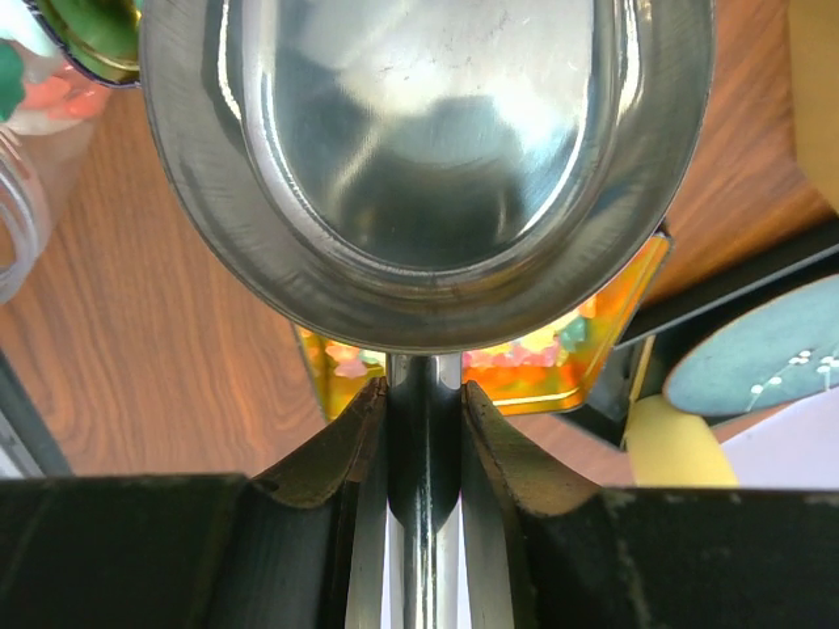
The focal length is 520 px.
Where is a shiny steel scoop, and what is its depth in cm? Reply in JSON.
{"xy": [424, 176], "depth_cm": 11.8}
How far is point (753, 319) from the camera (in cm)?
37.8
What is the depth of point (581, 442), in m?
0.57
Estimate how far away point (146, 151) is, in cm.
21.5
